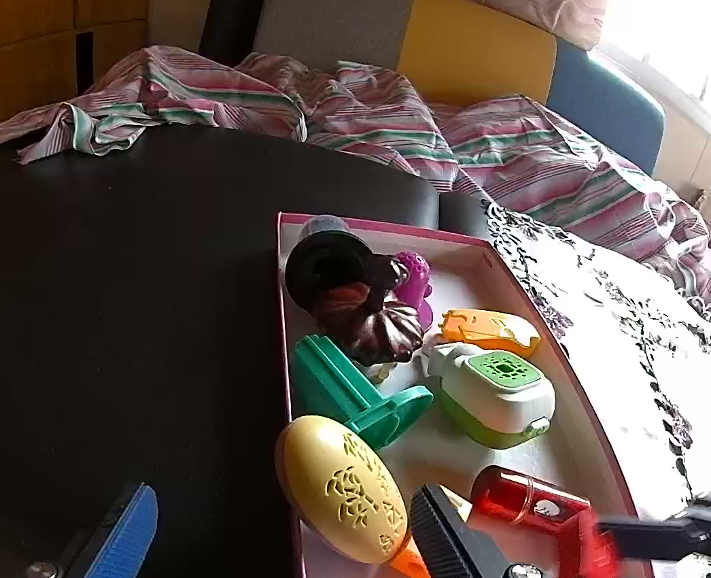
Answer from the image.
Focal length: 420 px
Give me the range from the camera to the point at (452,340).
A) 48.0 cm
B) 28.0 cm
B) 28.0 cm
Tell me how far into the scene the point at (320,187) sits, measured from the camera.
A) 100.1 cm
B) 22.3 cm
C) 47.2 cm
C) 47.2 cm
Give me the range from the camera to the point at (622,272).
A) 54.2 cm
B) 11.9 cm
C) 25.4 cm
A) 54.2 cm
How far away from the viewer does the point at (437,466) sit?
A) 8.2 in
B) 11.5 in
A) 8.2 in
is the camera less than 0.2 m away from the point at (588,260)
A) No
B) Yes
A) No
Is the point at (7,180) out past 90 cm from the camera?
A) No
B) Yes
A) No
